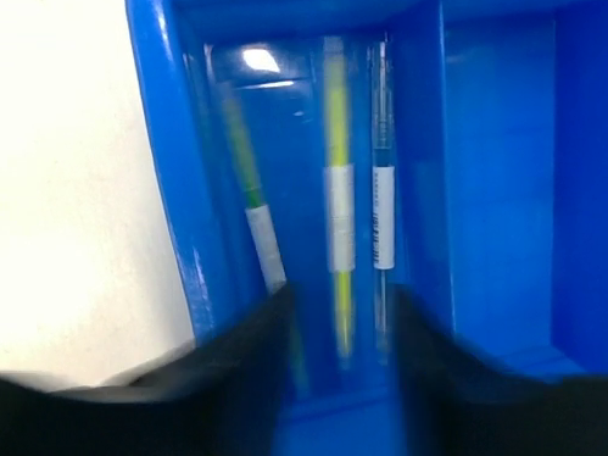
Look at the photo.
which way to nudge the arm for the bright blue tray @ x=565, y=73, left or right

right

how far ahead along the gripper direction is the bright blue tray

~11.7 cm

